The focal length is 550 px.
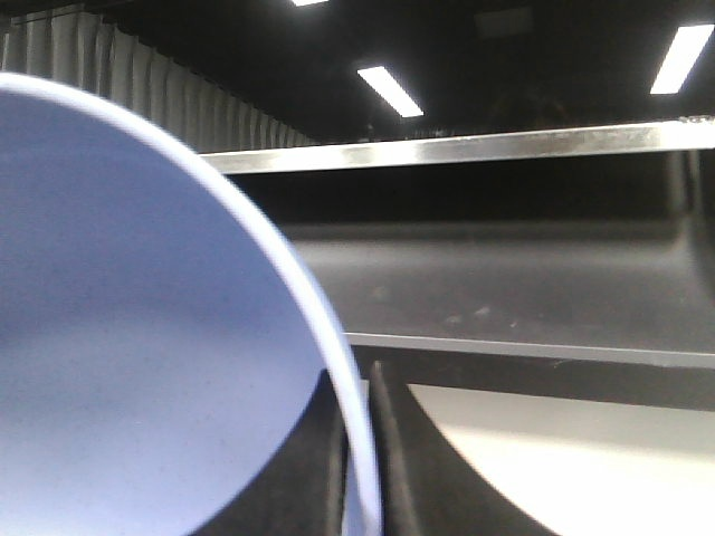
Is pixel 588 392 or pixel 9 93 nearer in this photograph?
pixel 9 93

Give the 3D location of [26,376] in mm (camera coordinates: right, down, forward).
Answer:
(-99, 35, 162)

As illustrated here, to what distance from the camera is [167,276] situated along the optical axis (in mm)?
151

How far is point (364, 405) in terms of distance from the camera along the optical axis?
9.1 centimetres

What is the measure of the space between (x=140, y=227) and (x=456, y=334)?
0.215m

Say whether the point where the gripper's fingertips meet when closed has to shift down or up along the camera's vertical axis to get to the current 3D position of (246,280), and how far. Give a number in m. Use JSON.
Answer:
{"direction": "up", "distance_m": 0.026}

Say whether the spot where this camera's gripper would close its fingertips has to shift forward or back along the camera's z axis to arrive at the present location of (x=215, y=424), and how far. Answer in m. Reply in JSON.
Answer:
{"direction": "forward", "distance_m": 0.035}

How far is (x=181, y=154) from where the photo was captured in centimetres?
9.6

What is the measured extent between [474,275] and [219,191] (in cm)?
27.0

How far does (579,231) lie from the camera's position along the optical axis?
32.8cm

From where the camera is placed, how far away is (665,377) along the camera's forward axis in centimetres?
27.1

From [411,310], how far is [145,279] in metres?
0.208

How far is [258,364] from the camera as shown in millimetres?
146

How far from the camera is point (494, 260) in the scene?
1.145 ft

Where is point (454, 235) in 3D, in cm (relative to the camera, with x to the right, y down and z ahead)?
(6.1, -1.4, 36.3)

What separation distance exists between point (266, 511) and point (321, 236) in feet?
1.080

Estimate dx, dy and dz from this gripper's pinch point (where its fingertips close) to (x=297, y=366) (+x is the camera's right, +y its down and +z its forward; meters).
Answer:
(-0.017, -0.004, 0.022)

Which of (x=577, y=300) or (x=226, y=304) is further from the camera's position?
(x=577, y=300)

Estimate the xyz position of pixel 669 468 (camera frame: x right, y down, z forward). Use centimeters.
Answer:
(18.1, 12.5, 32.4)

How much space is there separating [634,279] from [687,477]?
0.406 ft

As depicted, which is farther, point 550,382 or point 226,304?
point 550,382

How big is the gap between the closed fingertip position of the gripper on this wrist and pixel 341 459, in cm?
3.7

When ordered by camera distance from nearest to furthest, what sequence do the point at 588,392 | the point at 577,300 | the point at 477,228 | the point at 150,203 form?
1. the point at 150,203
2. the point at 588,392
3. the point at 577,300
4. the point at 477,228

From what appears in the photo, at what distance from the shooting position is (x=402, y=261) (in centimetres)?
36.6

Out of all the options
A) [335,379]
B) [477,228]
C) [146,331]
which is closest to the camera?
[335,379]

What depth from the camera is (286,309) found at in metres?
0.136

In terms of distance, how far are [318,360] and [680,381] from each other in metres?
0.217
